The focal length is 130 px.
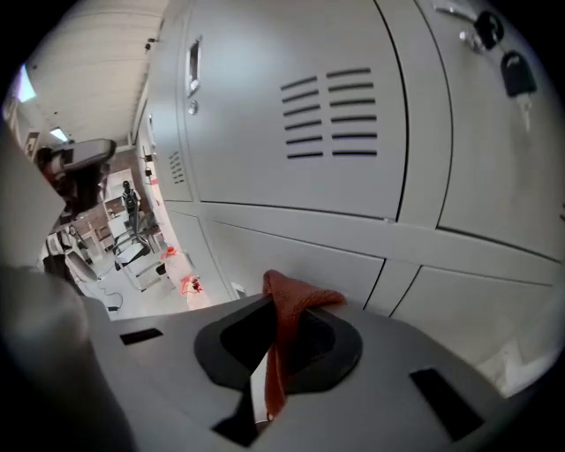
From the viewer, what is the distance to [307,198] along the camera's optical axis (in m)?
0.109

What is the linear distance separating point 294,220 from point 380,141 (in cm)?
9.2

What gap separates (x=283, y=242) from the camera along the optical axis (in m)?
0.144

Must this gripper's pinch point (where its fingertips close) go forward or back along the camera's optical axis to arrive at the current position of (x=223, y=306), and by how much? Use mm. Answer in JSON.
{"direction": "back", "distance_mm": 29}

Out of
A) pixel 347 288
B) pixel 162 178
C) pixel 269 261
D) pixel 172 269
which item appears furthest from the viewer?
pixel 172 269

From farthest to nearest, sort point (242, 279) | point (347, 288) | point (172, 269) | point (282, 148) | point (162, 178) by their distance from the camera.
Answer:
point (172, 269) → point (162, 178) → point (242, 279) → point (347, 288) → point (282, 148)

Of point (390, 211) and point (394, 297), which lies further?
point (394, 297)

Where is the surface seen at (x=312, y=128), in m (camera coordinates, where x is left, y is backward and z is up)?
(-0.020, -0.083, 0.071)

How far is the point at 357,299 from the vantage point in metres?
0.124

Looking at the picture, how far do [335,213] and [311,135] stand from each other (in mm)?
62

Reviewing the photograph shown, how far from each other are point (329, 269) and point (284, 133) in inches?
5.15

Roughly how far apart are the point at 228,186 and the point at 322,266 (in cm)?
14.2

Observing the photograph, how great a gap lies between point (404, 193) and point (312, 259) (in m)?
0.099

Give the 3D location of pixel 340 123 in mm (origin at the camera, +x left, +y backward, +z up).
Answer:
(-38, -72, 69)

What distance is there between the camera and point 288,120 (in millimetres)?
88

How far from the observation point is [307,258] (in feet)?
0.446

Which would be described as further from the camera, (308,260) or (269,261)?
(269,261)

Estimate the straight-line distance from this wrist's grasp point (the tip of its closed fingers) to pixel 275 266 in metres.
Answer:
0.062

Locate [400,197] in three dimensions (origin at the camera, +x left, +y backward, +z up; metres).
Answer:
(-0.079, -0.073, 0.020)

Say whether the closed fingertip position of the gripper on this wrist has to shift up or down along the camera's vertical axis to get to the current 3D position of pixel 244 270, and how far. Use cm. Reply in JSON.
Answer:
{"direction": "down", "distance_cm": 2.2}

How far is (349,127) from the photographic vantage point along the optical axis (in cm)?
7.1

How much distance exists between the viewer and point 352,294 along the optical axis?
0.125m

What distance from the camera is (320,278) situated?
0.138 metres

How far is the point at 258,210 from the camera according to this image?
0.472ft

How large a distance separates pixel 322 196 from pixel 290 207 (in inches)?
1.26

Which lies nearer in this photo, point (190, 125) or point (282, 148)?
point (282, 148)

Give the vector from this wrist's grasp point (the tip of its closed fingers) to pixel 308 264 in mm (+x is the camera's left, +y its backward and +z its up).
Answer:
(-33, -33, 13)
